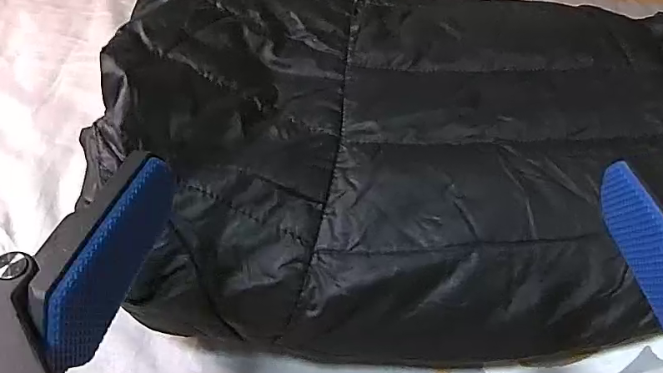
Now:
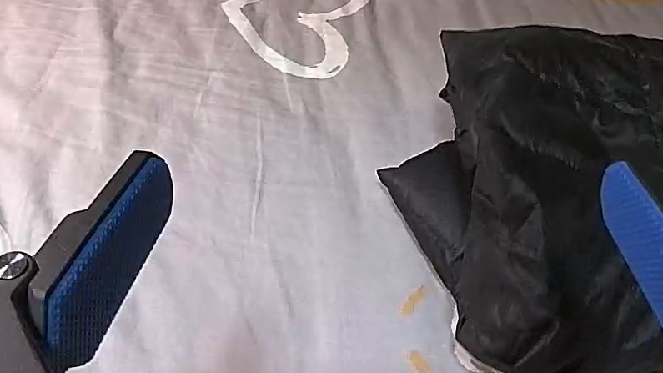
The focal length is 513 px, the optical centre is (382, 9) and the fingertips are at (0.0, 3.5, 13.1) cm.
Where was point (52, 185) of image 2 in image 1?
[60, 193]
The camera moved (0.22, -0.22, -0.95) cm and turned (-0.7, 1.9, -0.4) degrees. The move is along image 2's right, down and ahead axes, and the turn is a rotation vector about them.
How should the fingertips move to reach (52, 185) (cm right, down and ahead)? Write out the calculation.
In image 1: (60, 193)
Lens distortion: too large to triangulate
Estimated depth ≈ 21.9 cm
Right of the camera ≈ -17.6 cm
Down from the camera ≈ 9.4 cm
From the fingertips = (right, down, depth) − fingertips = (-17.6, 9.4, 21.9) − (0.0, 3.5, 13.1) = (-17.6, 5.9, 8.8) cm
Would the fingertips close on that exact spot? no
